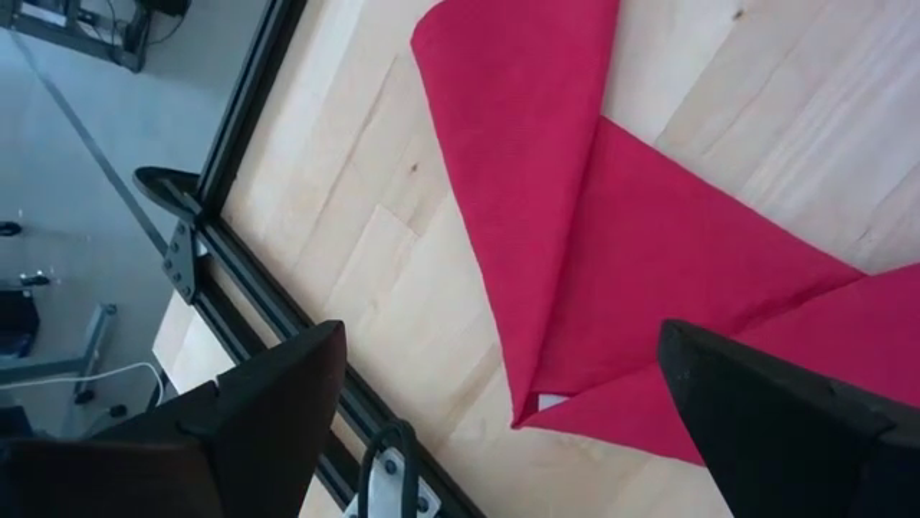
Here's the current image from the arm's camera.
**Checking: how far is the red cloth seen at (618, 246) from my camera right now? Tell me briefly.**
Estimated at 24.2 cm.

**lateral delta fingertips to the red cloth seen at (618, 246)
Tell me briefly.**
Approximately 7.0 cm right.

